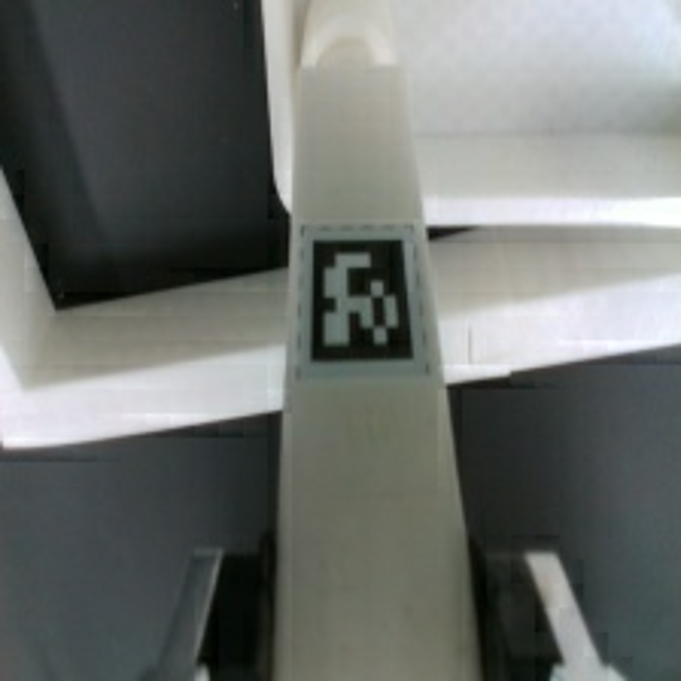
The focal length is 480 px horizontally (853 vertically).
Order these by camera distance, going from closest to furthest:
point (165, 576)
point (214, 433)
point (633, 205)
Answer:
point (633, 205)
point (214, 433)
point (165, 576)

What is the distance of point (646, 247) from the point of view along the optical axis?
0.183 m

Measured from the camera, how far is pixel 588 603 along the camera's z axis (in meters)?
0.305

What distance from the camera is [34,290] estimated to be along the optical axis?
0.702 feet

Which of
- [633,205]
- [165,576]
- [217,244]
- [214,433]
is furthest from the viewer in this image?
[165,576]

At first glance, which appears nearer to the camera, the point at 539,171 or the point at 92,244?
the point at 539,171

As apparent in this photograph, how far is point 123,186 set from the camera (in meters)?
0.201

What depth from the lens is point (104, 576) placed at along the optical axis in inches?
12.03

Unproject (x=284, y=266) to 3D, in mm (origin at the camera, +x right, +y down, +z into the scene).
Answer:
(-27, -17, 214)

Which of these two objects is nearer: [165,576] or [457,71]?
[457,71]

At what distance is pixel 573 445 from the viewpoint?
25.2 centimetres

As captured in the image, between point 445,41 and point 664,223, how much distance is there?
90 millimetres

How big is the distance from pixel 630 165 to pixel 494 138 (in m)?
0.053

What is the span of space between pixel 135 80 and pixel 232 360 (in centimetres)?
7.0

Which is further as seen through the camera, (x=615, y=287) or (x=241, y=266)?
(x=241, y=266)

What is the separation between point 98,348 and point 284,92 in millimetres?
109

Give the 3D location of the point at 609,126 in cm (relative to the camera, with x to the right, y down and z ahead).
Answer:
(10.0, -4.5, 18.3)

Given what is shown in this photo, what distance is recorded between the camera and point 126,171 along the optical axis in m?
0.198

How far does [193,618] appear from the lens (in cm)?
7.2

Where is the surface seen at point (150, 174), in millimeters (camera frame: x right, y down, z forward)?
(-80, -37, 198)

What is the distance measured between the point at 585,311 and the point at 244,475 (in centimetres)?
17.6

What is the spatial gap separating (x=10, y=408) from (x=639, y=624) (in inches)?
14.32

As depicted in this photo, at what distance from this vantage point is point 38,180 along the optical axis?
0.657 ft
